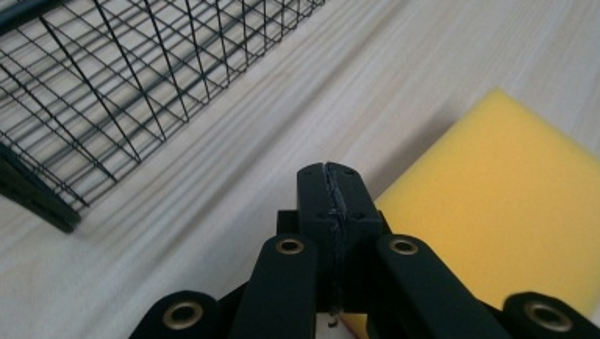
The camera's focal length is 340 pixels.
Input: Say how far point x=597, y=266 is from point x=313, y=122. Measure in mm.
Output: Somewhere around 118 millimeters.
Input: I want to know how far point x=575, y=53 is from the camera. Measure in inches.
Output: It's roughly 7.8 inches from the lens.
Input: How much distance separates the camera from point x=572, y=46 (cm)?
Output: Somewhere near 20.0 centimeters.
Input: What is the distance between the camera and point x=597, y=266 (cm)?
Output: About 11.4 centimeters from the camera.
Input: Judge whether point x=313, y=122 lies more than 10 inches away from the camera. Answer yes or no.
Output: no
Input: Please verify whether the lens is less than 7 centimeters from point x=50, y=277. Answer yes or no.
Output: no
